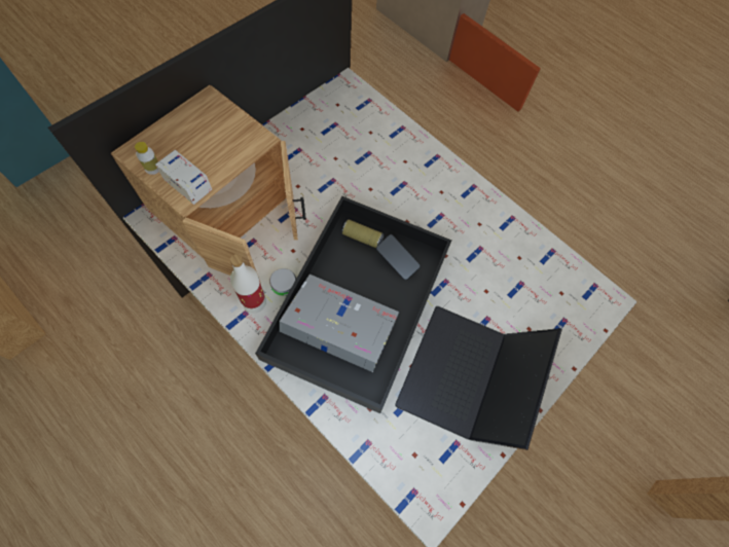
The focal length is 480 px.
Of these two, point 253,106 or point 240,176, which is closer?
point 240,176

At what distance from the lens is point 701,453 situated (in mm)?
2098

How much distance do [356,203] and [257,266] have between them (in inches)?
15.33

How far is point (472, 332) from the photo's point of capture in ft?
5.017

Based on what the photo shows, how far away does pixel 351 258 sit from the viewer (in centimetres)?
162.9

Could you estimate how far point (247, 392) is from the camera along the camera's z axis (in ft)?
6.963

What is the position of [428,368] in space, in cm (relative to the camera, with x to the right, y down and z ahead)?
(19.5, 29.2, 147.3)

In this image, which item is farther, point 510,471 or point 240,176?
point 510,471

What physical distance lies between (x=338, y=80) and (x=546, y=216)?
1.332m

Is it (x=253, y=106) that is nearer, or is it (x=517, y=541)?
(x=253, y=106)

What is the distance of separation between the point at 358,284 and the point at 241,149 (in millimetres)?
545

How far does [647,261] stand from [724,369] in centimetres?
62.4

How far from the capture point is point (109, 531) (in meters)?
1.876

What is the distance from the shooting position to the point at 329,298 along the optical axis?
1490 millimetres

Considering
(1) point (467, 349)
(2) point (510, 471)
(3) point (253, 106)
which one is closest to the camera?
(1) point (467, 349)

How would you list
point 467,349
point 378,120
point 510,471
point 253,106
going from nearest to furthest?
1. point 467,349
2. point 253,106
3. point 378,120
4. point 510,471

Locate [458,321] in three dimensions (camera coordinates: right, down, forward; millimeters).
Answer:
(300, 154, 1543)

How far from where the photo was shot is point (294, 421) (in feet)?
6.824

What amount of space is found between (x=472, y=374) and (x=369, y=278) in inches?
17.73

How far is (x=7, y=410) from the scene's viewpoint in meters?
2.046

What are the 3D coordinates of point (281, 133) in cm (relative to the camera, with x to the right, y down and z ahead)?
(-31.1, -52.5, 183.9)

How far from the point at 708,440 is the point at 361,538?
1.610 metres

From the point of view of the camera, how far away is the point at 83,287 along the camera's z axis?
2.291m
